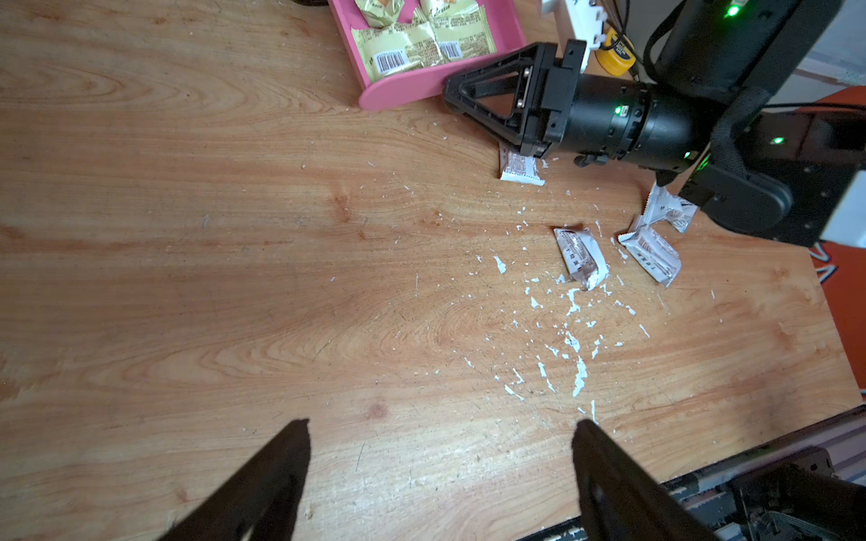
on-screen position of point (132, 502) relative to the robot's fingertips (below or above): below
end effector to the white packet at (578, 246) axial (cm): 23.5
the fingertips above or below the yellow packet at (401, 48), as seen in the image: below
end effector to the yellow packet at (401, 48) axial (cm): 26.0
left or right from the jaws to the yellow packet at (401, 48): left
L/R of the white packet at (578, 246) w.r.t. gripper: right
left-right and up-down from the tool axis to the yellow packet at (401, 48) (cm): left by 3.2, then up by 12.6
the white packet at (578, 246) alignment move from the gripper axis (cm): right by 15.2, then down by 4.5
